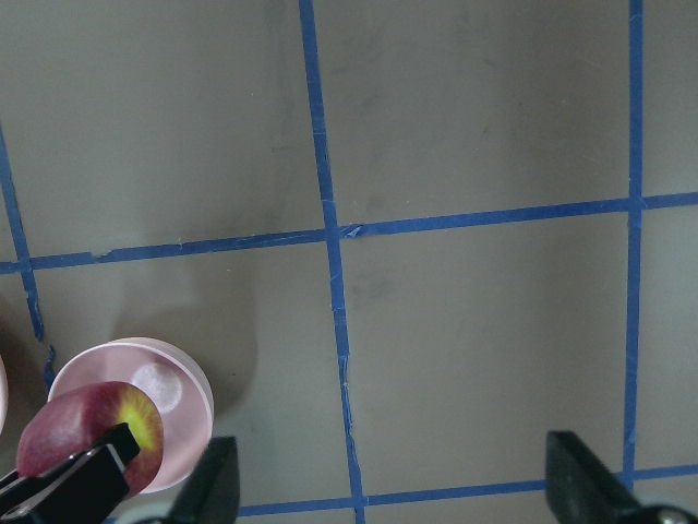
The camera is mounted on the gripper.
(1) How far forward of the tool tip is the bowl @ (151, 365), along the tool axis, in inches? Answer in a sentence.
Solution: The forward offset of the bowl @ (151, 365) from the gripper's fingertips along the gripper's pointing direction is 9.7 in.
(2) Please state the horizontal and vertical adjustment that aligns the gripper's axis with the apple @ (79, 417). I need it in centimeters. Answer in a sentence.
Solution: The in-plane displacement from the gripper axis to the apple @ (79, 417) amounts to 17.8 cm left and 5.0 cm down.
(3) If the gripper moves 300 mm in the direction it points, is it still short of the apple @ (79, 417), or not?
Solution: Nope
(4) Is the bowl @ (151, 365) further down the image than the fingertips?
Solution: Nope.
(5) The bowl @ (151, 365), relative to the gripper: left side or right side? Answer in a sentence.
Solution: To bring the tool in line with the bowl @ (151, 365), nudge it left.
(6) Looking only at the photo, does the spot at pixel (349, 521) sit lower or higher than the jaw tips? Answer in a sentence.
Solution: The spot at pixel (349, 521) is lower in the photo.
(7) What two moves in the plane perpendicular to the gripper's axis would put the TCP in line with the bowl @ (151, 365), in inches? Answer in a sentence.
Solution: To line the gripper up with the bowl @ (151, 365) in its own frame, it should move 7.0 in left and 2.0 in down.
